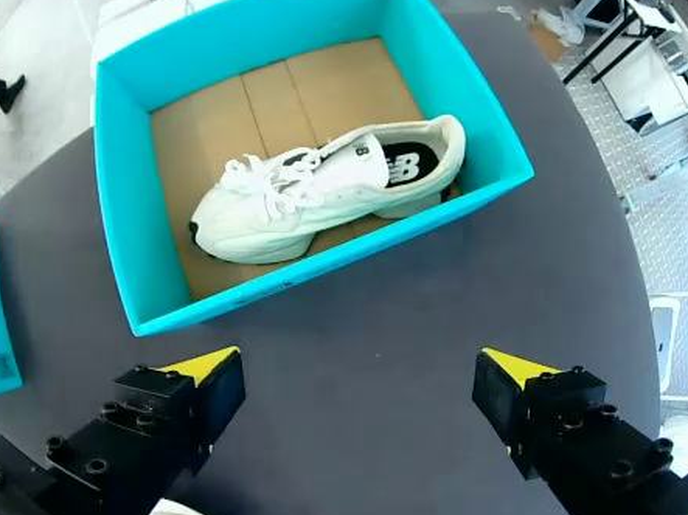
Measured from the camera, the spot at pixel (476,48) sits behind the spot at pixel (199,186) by 60 millimetres.
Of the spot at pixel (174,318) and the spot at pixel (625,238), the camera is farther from the spot at pixel (625,238).
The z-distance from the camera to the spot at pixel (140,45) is 250 millimetres.
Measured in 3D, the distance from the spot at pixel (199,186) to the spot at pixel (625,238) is 666 millimetres.
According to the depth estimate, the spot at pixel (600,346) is 387 millimetres from the camera.
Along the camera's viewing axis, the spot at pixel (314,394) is 358 millimetres out.
